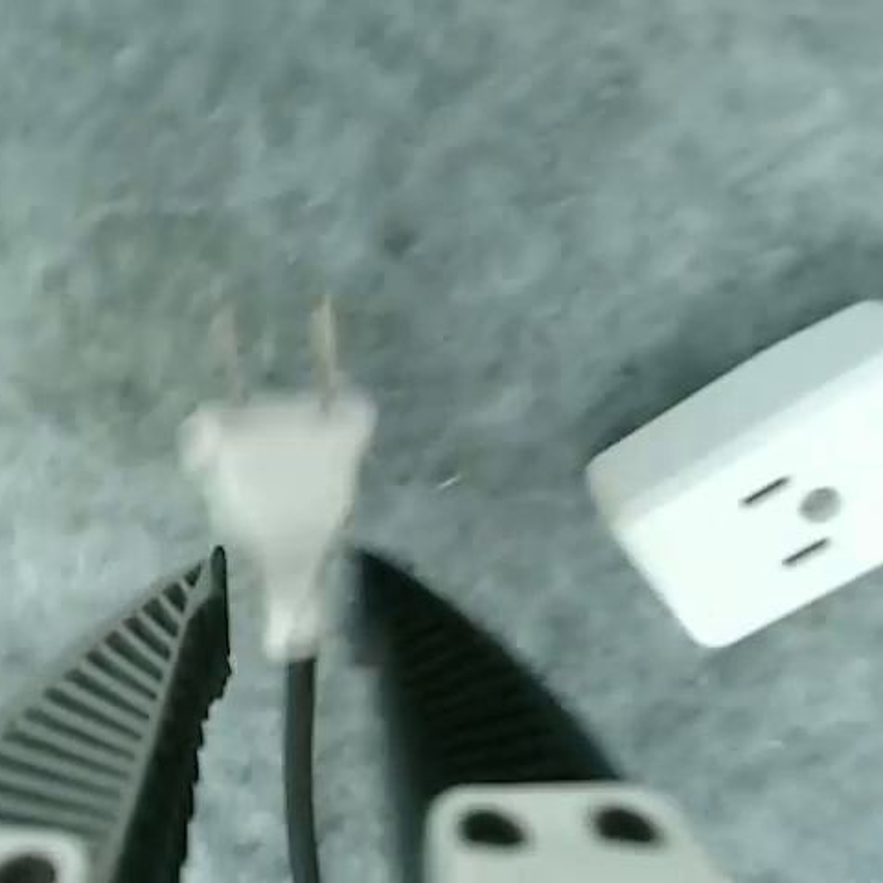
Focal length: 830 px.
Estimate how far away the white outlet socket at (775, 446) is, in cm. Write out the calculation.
True span ≈ 3.4 cm
Edges: (732, 369), (849, 580)
Span in pixels = √((849 - 732)² + (580 - 369)²) = 241 px
Depth = focal length × true span / span in pixels = 830 × 3.4 / 241 = 11.7 cm
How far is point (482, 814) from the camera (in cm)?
7.7
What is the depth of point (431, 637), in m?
0.111
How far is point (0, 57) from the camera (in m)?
0.116
